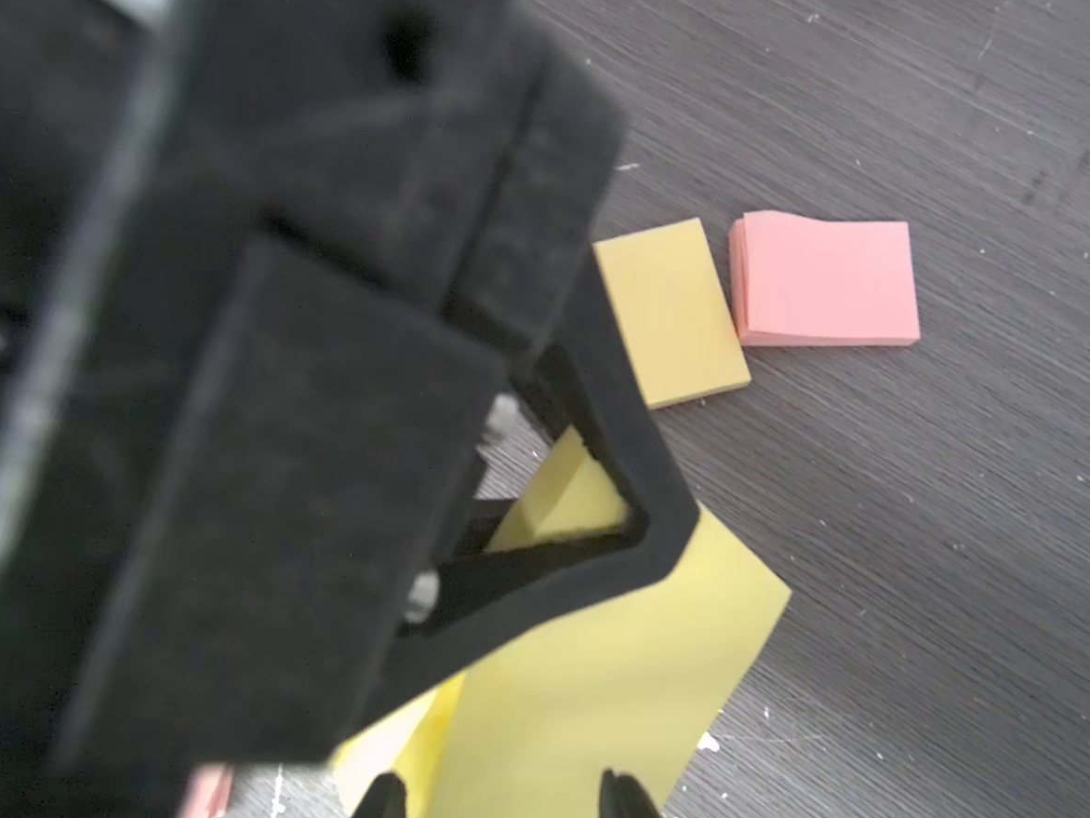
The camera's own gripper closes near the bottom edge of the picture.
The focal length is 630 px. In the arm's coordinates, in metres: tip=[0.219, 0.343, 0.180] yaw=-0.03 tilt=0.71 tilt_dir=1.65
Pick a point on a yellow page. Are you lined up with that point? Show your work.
Yellow page: at (580, 715)
Where the gripper would land if lowered vertically: (528, 766)
Gap right in the picture ≈ 0.011 m
Gap up in the picture ≈ 0.007 m
Picture right, in the arm's axes = (cos(yaw), sin(yaw)) = (cos(-0.03), sin(-0.03)) = (1.000, -0.030)
Picture up, in the arm's axes = (-sin(yaw), cos(yaw)) = (0.030, 1.000)
Move = gap right · picture right + gap up · picture up = 0.011 · (1.000, -0.030) + 0.007 · (0.030, 1.000) = (0.011, 0.007) m
Target = tip + move = (0.219, 0.343) + (0.011, 0.007) = (0.230, 0.350) m
Length of the move = √(0.011² + 0.007²) = 0.013 m
Lined up (within 0.02 m)? 0.013 < 0.02, so yes
